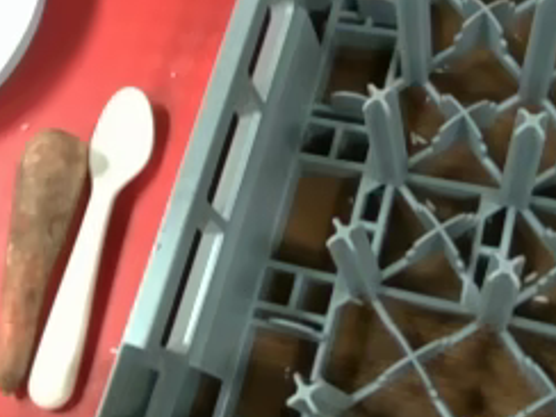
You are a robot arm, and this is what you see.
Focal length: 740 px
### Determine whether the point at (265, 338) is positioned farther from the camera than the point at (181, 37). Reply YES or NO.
NO

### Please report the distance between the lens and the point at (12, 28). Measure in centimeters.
41.3 centimeters

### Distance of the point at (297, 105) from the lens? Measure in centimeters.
33.2 centimeters

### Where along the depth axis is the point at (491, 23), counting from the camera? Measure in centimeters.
33.5 centimeters

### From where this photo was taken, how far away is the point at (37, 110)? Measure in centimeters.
39.8 centimeters

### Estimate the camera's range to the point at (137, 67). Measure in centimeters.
39.3 centimeters

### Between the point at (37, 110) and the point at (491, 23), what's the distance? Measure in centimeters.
24.0 centimeters

